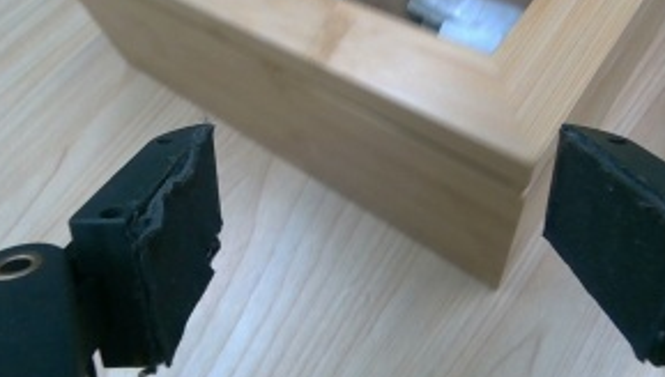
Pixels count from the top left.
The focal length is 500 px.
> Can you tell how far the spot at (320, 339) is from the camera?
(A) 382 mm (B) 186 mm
B
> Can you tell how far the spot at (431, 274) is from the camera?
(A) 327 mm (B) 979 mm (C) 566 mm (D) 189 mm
D
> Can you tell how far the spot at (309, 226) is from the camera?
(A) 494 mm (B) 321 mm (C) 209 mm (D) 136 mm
C
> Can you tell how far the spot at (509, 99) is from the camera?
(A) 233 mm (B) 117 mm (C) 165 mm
B
